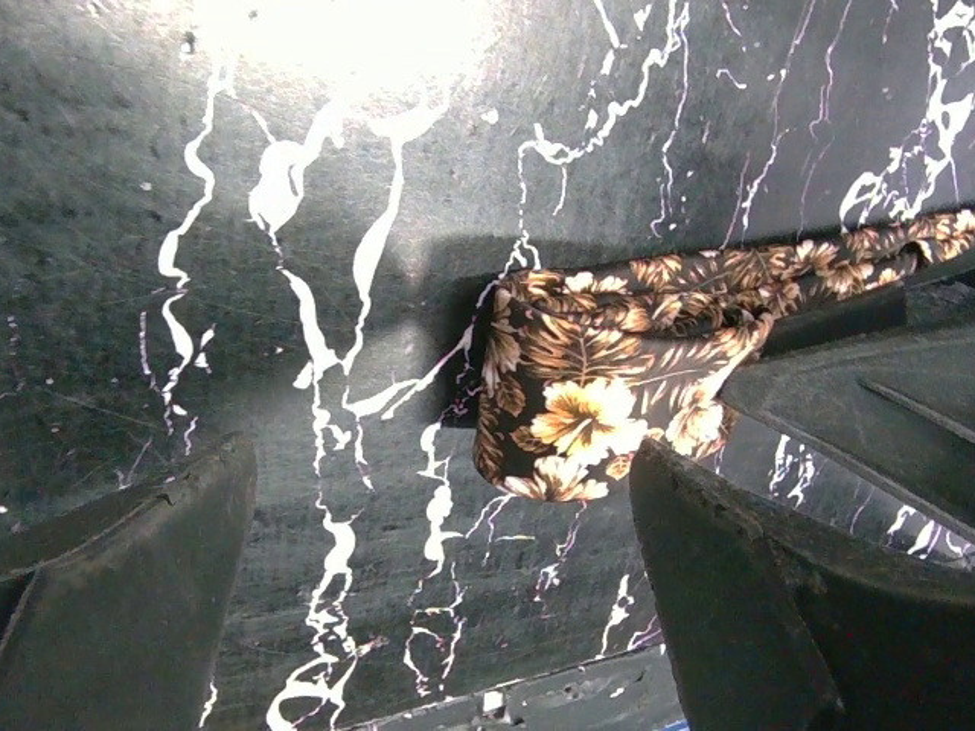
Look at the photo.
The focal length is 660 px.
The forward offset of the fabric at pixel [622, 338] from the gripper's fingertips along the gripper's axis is 0.03 metres.
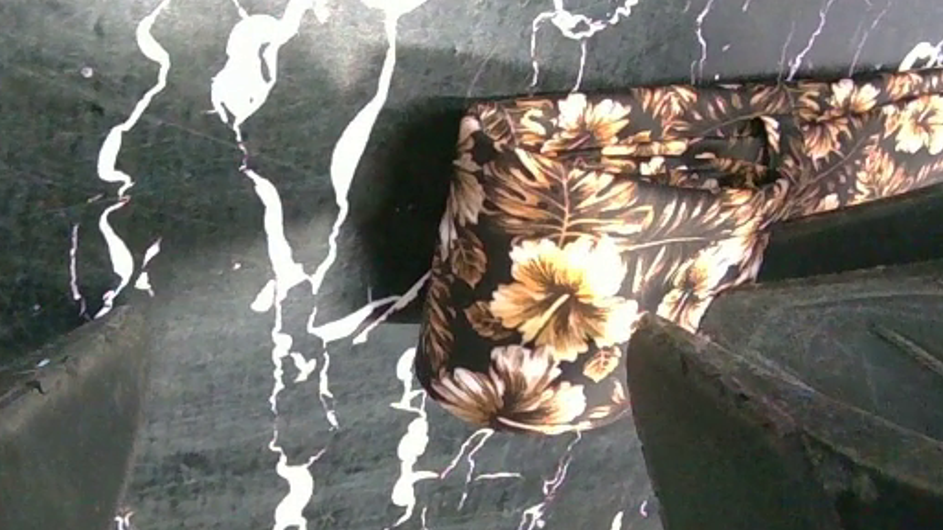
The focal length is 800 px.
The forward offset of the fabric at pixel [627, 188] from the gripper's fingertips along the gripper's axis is 0.02 metres.
